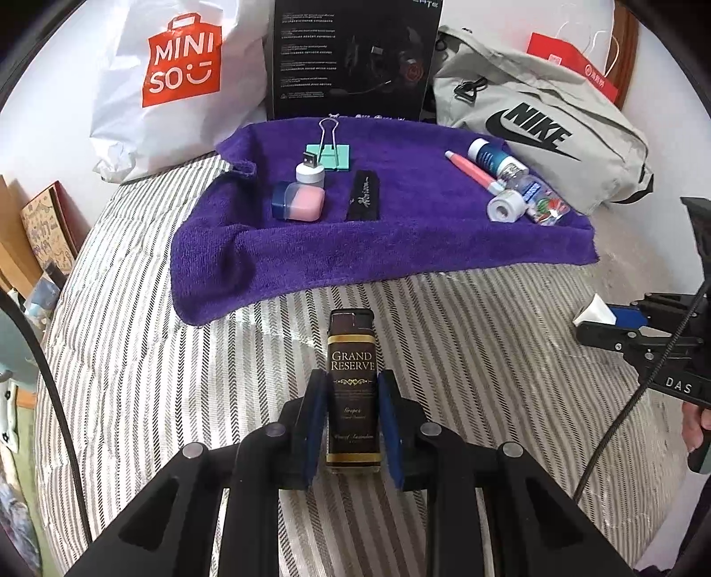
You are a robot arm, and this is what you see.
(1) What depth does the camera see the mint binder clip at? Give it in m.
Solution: 0.231 meters
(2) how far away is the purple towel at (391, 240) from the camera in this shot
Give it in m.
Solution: 0.150 meters
